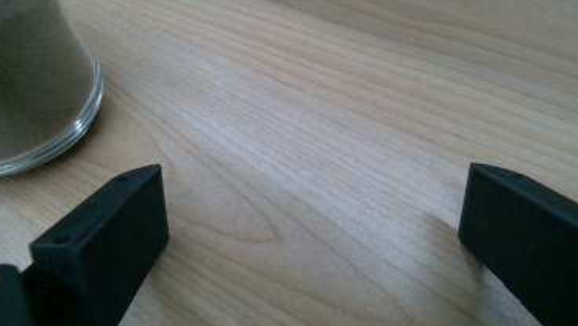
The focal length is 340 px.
closer to viewer the spot at pixel (452, 166) vs the spot at pixel (166, 58)	The spot at pixel (452, 166).
3D dist the spot at pixel (452, 166) to the spot at pixel (558, 259)	5.6 cm.
farthest of the spot at pixel (128, 159) and the spot at pixel (555, 17)	The spot at pixel (555, 17).
the spot at pixel (558, 259) or the spot at pixel (469, 275) farther away	The spot at pixel (469, 275).
